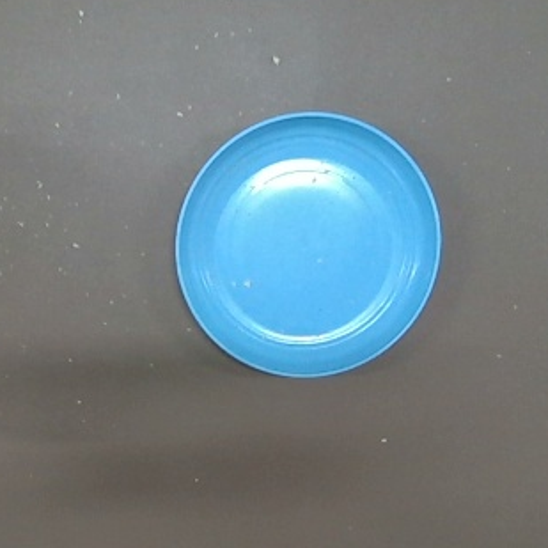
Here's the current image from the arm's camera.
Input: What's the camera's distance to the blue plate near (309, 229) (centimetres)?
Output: 53.2 cm from the camera.
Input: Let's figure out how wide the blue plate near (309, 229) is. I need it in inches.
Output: Looks like 7.8 in.
